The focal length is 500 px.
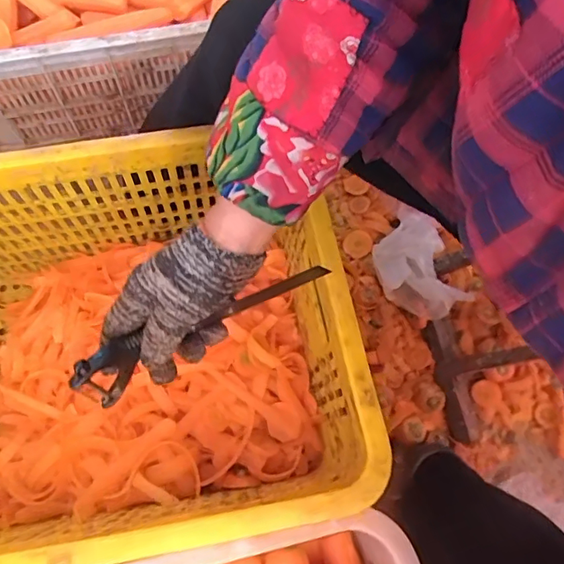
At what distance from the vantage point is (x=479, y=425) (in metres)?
0.716

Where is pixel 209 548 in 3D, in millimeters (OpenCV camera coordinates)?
(-56, 196, 390)

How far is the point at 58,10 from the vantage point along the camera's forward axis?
589 mm

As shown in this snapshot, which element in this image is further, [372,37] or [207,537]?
[207,537]

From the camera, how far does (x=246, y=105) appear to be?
315mm

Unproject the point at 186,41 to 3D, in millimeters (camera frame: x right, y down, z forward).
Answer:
(-116, -295, 580)

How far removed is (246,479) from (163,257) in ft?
1.041

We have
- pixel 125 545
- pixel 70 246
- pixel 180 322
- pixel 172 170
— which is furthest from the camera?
pixel 70 246

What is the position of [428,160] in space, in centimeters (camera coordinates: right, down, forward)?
(10.8, -9.2, 37.8)

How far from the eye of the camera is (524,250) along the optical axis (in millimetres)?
248

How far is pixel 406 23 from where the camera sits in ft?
0.978

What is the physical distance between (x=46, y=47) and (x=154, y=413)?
0.433 metres

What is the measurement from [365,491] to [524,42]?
1.082 feet

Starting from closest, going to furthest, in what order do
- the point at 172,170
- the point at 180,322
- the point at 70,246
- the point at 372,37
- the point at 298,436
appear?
the point at 372,37
the point at 180,322
the point at 172,170
the point at 298,436
the point at 70,246

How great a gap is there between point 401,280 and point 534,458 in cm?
28.5

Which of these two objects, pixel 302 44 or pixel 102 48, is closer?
pixel 302 44

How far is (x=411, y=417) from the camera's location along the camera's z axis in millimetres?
699

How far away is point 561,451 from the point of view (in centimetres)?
71.1

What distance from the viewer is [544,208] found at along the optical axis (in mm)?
232

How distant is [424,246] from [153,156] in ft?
1.329

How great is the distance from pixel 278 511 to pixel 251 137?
27.8cm

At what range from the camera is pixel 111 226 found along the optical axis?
2.083 feet

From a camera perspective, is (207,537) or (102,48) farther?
(102,48)
